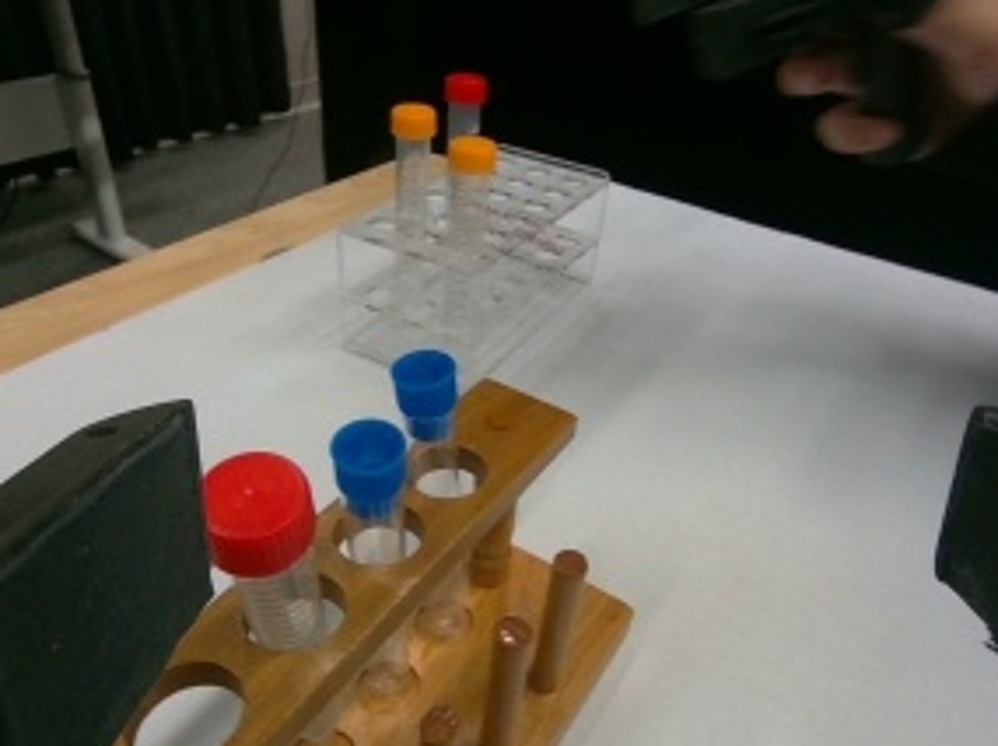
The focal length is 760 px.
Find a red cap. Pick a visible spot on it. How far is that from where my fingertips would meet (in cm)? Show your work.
Where the fingertips would meet: at (565, 454), depth ≈ 11.4 cm
Red cap: at (257, 488), depth ≈ 13.6 cm
Ahead = object depth - fingertip depth = 13.6 - 11.4 = 2.2 cm
Right of the fingertips ≈ -5.3 cm
Down from the fingertips ≈ 0.8 cm
Straight-line distance = √(ahead² + right² + down²) = √(2.2² + (-5.3)² + 0.8²) = 5.8 cm
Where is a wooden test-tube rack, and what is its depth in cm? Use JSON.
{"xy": [509, 429], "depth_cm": 23.1}
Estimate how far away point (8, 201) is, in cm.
197.7
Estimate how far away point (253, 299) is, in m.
0.450
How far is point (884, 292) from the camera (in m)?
0.514
